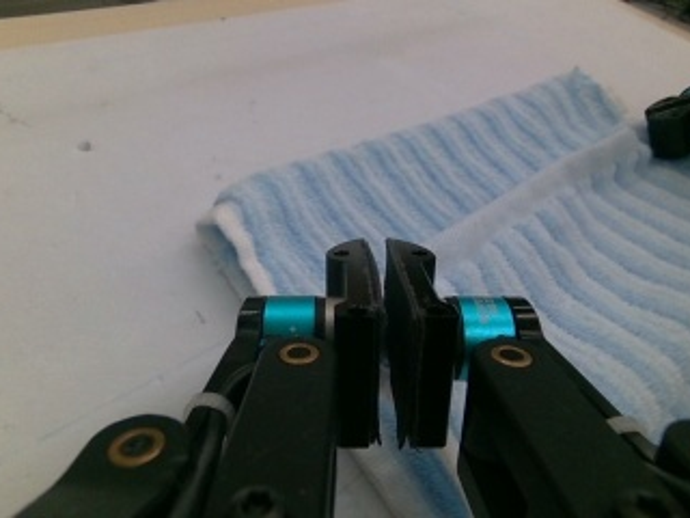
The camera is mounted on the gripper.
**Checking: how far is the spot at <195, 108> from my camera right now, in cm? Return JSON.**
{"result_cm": 23.0}

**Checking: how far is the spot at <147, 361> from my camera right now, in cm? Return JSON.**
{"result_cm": 14.2}

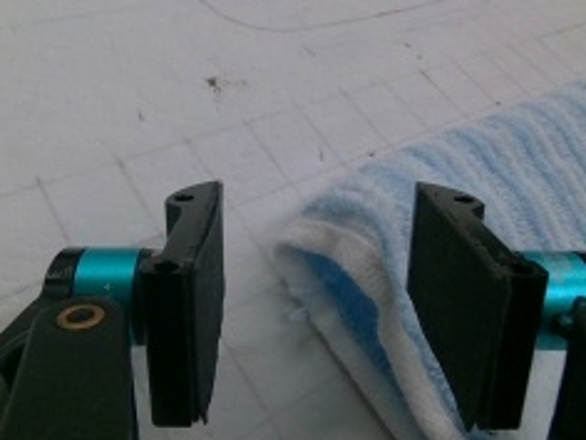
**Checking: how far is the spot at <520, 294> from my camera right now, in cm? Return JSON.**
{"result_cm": 7.4}

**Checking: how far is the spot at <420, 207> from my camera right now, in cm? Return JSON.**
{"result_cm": 10.0}

